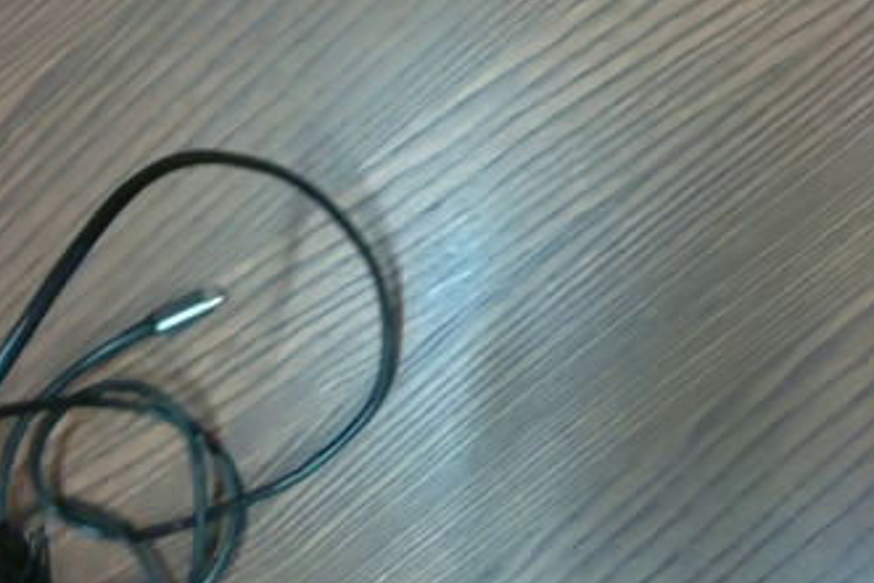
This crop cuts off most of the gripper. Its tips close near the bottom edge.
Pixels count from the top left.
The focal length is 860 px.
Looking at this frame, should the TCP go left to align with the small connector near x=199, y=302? yes
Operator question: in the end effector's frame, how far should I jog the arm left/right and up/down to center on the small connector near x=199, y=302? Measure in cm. left by 12.2 centimeters, down by 9.6 centimeters
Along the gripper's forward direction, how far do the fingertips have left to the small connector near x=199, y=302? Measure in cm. 25.0 centimeters
